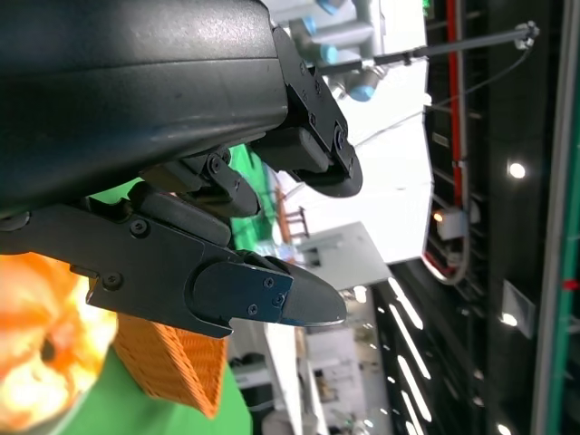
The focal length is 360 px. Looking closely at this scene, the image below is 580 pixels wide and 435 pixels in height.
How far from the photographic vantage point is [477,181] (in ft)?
15.286

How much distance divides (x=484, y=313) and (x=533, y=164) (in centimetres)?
240.4

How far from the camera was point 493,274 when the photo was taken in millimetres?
4404

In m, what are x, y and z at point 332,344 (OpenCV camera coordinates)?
(0.619, 2.188, 6.101)

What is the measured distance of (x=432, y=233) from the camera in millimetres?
5865

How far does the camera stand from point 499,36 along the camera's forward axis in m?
0.922

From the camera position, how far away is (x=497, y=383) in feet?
14.993

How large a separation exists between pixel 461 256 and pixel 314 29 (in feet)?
15.140

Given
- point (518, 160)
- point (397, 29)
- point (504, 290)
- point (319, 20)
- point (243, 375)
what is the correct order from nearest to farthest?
point (243, 375), point (319, 20), point (397, 29), point (518, 160), point (504, 290)

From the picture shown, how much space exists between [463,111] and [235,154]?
432.3 centimetres

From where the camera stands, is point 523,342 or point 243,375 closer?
point 243,375

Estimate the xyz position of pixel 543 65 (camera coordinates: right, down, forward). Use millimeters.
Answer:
(2232, -1379, 3151)

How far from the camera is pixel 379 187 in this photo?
7.701ft

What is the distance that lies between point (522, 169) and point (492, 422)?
3.697 metres

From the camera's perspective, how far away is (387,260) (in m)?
2.755

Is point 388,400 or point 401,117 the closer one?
point 401,117

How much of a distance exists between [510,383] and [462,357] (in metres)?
0.769

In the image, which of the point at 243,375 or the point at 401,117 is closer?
the point at 243,375

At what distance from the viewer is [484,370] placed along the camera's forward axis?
5.113 meters

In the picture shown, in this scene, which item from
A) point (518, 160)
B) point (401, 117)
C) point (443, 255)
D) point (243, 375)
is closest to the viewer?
point (243, 375)

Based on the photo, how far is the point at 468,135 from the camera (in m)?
4.537

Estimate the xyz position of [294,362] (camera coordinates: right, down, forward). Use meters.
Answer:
(-0.011, 0.679, 1.666)

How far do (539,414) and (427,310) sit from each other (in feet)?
8.279
